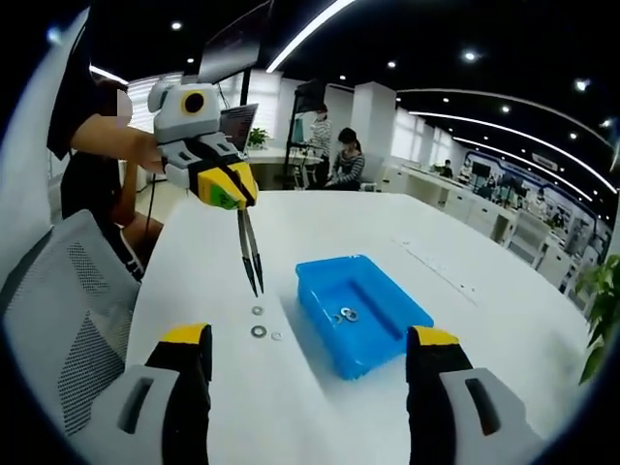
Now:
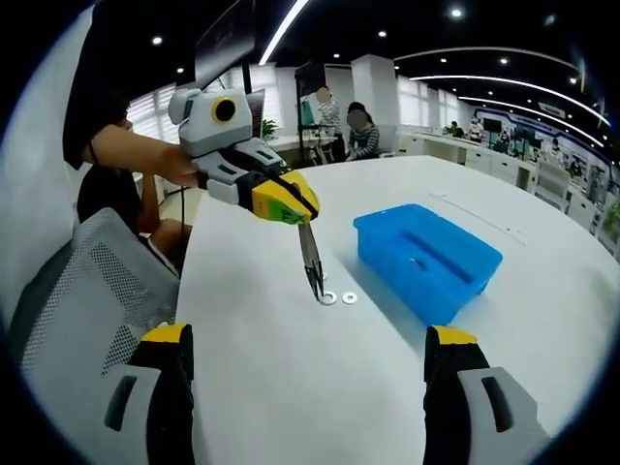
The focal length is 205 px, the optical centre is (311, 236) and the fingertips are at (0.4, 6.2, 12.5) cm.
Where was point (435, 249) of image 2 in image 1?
[374, 302]
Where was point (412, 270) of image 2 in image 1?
[337, 324]
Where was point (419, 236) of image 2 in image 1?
[362, 287]
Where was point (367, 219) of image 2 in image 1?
[310, 266]
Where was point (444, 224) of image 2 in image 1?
[386, 281]
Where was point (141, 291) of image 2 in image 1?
[106, 289]
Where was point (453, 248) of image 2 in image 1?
[390, 305]
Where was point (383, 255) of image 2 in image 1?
[316, 304]
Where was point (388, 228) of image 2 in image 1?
[330, 277]
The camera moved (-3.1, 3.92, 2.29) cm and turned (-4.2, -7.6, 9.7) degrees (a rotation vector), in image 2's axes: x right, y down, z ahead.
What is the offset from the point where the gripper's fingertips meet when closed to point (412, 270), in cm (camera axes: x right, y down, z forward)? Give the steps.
Same point in image 1: (337, 324)
Lens distortion: too large to triangulate
Depth ≈ 17.5 cm
Right of the camera ≈ 9.5 cm
Down from the camera ≈ 3.2 cm
Offset = (right, down, depth) - fingertips = (9.5, 3.2, 17.5) - (0.4, 6.2, 12.5) = (9.1, -3.0, 5.0) cm
Would closing now pinch that exact spot? no
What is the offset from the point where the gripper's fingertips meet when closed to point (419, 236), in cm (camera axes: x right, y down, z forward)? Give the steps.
Same point in image 1: (362, 287)
Lens distortion: too large to triangulate
Depth ≈ 28.6 cm
Right of the camera ≈ 16.9 cm
Down from the camera ≈ 0.1 cm
Offset = (right, down, depth) - fingertips = (16.9, 0.1, 28.6) - (0.4, 6.2, 12.5) = (16.5, -6.1, 16.1) cm
Would closing now pinch that exact spot? no
